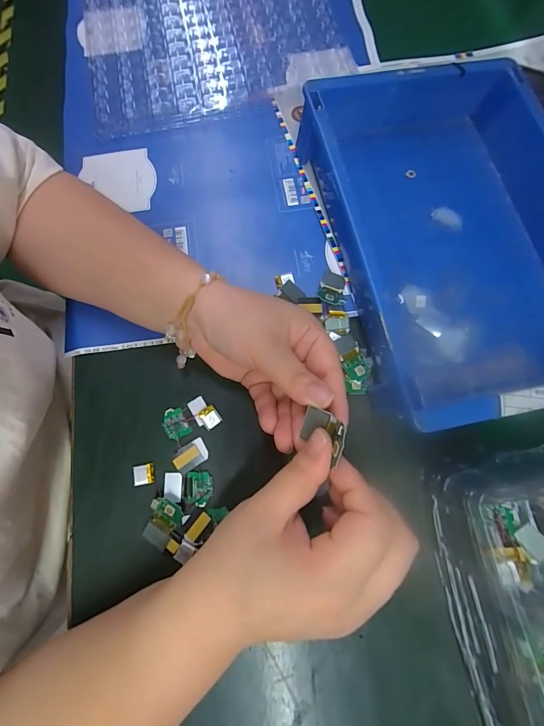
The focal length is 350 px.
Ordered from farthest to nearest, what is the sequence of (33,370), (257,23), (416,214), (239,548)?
1. (257,23)
2. (416,214)
3. (33,370)
4. (239,548)

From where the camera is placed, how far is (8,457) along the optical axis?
0.206 metres

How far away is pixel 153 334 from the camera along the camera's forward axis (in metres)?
0.312

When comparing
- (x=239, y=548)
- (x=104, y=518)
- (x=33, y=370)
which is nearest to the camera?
(x=239, y=548)

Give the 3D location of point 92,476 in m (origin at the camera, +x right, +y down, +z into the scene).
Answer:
(-0.153, 0.091, 0.301)

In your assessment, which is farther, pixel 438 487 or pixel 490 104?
pixel 490 104

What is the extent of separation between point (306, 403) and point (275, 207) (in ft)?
0.710

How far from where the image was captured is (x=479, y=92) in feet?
1.092

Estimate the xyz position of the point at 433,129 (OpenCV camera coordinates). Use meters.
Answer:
(0.170, -0.251, 0.360)

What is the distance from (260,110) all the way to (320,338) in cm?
28.1

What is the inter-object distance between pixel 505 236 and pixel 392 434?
0.224 m

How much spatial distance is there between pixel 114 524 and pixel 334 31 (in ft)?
1.815

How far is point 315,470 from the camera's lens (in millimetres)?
206

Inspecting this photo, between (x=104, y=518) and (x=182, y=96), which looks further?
(x=182, y=96)

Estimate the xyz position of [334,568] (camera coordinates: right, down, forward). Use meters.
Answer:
(0.026, 0.090, 0.178)

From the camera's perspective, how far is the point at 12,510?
8.79 inches

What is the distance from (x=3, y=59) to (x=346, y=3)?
1.631 m

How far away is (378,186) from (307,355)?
0.663 ft

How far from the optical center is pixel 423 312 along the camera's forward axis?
1.029 feet

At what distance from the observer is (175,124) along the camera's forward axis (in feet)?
1.137

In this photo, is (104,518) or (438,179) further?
(438,179)

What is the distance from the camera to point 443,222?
337mm

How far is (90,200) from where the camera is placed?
0.882ft
